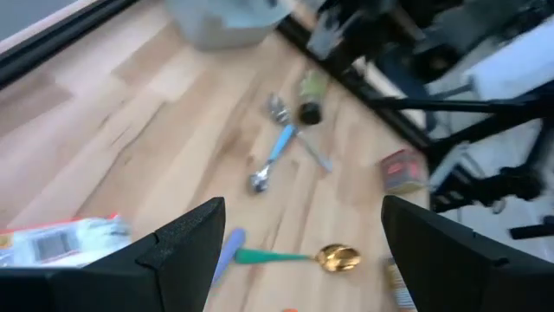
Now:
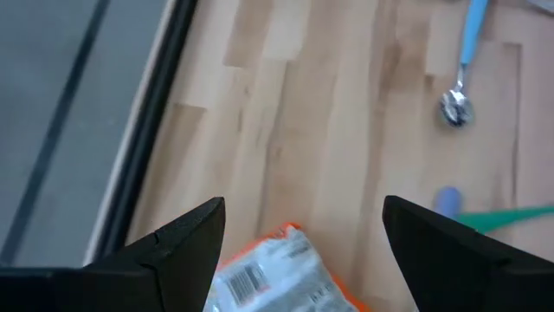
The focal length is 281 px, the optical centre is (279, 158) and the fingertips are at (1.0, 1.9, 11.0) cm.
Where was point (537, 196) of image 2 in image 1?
[285, 248]
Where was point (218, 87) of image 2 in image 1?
[97, 86]
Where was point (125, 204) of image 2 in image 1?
out of view
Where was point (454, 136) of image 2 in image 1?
[254, 197]
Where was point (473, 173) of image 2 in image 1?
[256, 225]
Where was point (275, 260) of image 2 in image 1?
[94, 234]
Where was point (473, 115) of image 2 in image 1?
[267, 189]
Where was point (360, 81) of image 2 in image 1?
[210, 139]
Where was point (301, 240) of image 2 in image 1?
[124, 226]
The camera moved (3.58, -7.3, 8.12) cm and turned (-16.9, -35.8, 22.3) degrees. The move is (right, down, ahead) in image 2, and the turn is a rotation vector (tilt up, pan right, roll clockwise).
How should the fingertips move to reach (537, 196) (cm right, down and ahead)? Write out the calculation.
Match in image 1: (285, 248)
Lens distortion: small
Without the rotation = (285, 248) rotated by (16.9, 35.8, -22.3) degrees = (509, 123)
Disparity in y = 123 − 196 = -73 px
Pixels from centre = 123 − 158 = -35 px
Depth = (focal length × move down − pixels from centre × move ahead) ÷ disparity = (281 × (-7.3) − (-35) × 8.12) ÷ (-73) = (-2051.3 − (-284.2)) ÷ (-73) = -1767.1 ÷ (-73) = 24.2 cm
Right of the camera ≈ 22.5 cm
Down from the camera ≈ 3.3 cm
Offset = (right, down, depth) − fingertips = (22.5, 3.3, 24.2) − (1.0, 1.9, 11.0) = (21.5, 1.4, 13.2) cm
Would the fingertips close on that exact spot? no
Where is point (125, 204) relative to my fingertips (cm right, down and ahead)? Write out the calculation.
Match in image 1: out of view, so can't triangulate
Depth by eye ≈ 29.1 cm
Right of the camera ≈ -16.1 cm
Down from the camera ≈ 4.7 cm
Offset = (right, down, depth) − fingertips = (-16.1, 4.7, 29.1) − (1.0, 1.9, 11.0) = (-17.1, 2.8, 18.1) cm
Would the fingertips close on that exact spot? no
